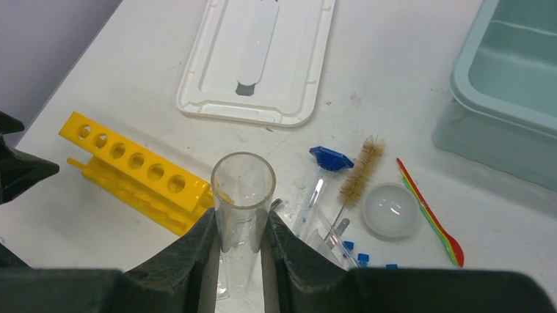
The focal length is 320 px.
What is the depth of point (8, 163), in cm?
33.5
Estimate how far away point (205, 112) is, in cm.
48.9
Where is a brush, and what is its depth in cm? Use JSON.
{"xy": [360, 174], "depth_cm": 41.4}
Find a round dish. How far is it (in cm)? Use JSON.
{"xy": [390, 210], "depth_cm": 38.3}
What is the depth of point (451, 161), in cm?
39.9
